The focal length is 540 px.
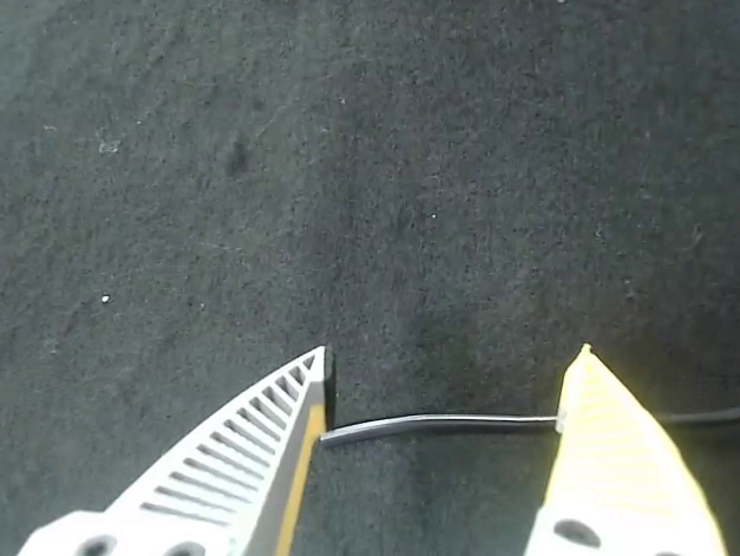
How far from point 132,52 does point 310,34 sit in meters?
0.07

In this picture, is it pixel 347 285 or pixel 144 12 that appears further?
pixel 144 12

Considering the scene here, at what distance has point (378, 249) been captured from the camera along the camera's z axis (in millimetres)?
160

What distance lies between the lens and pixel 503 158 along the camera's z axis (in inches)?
6.20

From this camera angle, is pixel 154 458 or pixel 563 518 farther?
pixel 154 458

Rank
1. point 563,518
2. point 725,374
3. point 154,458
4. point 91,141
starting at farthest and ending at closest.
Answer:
1. point 91,141
2. point 154,458
3. point 725,374
4. point 563,518

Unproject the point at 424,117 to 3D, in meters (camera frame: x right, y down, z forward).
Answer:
(0.017, -0.049, 0.165)

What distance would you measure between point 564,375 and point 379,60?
110 mm

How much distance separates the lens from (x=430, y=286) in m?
0.15

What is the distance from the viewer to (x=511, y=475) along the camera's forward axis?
14.2cm

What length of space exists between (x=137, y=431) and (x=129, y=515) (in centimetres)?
9.8

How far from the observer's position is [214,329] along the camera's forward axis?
0.546 feet

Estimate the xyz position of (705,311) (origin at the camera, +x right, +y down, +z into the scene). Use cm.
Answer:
(8.5, 0.8, 14.0)

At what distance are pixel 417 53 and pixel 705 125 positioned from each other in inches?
3.31

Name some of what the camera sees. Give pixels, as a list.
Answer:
- thin black cable (440,424)

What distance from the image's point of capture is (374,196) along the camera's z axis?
16.3cm

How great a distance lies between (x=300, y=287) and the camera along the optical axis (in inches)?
6.42

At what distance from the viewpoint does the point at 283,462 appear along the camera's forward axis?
0.296 ft
